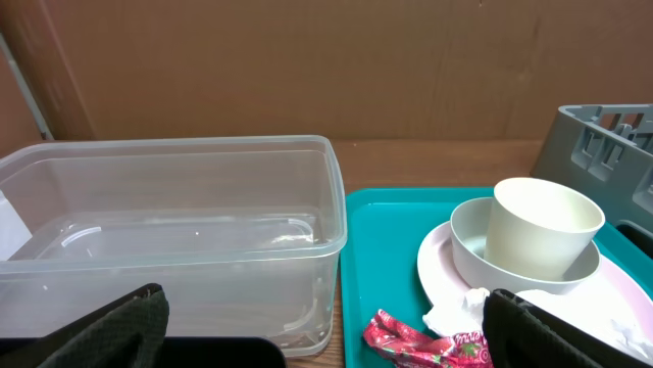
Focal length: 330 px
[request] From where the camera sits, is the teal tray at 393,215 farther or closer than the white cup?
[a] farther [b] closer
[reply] a
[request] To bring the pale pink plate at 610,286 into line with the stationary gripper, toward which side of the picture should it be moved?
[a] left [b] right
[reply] a
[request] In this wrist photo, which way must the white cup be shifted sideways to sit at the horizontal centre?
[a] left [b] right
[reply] a
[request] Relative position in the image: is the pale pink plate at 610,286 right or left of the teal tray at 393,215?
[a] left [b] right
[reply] b
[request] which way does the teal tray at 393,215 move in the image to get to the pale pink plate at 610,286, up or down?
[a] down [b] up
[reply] a
